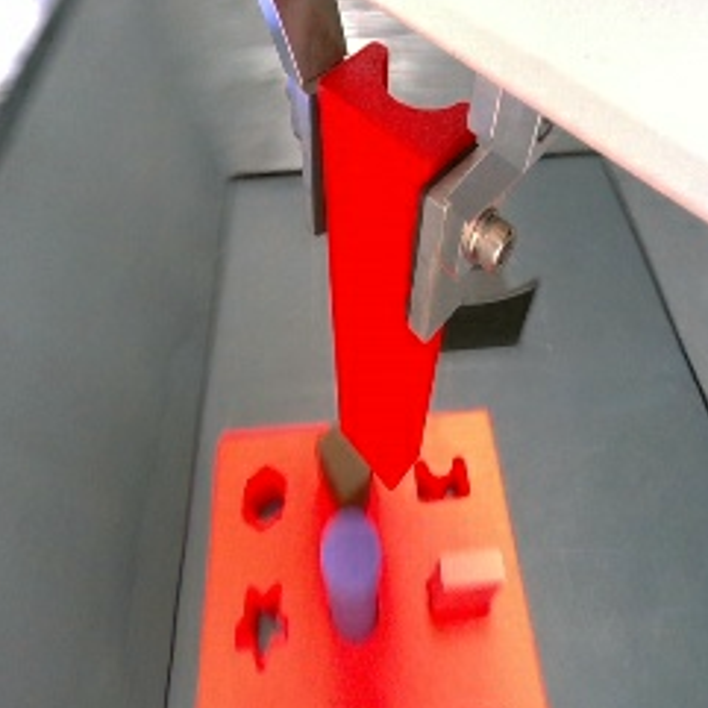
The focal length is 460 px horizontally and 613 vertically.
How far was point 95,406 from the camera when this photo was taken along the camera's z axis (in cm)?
37.1

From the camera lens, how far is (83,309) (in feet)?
1.27

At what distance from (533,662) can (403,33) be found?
0.54 m

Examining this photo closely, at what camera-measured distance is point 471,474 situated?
37.1cm

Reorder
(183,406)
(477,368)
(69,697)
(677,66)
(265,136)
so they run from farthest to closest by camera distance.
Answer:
(265,136) → (477,368) → (183,406) → (69,697) → (677,66)

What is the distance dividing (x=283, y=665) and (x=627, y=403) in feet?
1.21

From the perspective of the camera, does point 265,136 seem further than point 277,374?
Yes

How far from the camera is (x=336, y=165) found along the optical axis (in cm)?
14.4

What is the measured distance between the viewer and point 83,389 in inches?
14.50

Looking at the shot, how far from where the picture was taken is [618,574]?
0.38m

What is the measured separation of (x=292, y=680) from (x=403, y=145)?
0.28 metres

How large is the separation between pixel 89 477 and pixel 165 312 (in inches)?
5.72

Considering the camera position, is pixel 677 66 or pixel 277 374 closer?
pixel 677 66

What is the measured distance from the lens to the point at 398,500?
362 mm

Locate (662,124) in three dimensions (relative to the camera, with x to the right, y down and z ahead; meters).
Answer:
(0.042, -0.024, 0.063)

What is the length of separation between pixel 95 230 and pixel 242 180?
0.22 metres

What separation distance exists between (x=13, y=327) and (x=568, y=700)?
46.8 cm

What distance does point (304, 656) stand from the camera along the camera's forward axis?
0.32 m

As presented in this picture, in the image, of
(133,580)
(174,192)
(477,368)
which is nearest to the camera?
(133,580)

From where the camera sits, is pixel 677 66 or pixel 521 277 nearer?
pixel 677 66

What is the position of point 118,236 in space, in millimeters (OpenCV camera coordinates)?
(-226, -85, 438)

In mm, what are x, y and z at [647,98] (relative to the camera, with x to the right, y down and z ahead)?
(41, -27, 64)

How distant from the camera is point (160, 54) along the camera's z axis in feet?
1.85
